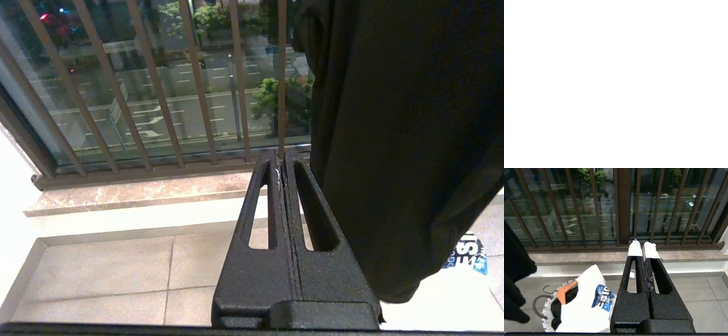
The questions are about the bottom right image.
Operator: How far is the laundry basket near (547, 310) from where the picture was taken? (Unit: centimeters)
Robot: 86.5
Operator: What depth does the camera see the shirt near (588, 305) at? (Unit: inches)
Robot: 32.2
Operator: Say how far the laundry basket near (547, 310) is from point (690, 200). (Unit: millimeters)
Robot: 1064
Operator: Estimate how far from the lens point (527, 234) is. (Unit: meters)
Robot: 1.107
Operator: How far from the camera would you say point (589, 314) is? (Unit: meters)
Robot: 0.773
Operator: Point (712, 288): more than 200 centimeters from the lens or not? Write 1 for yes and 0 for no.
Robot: 0
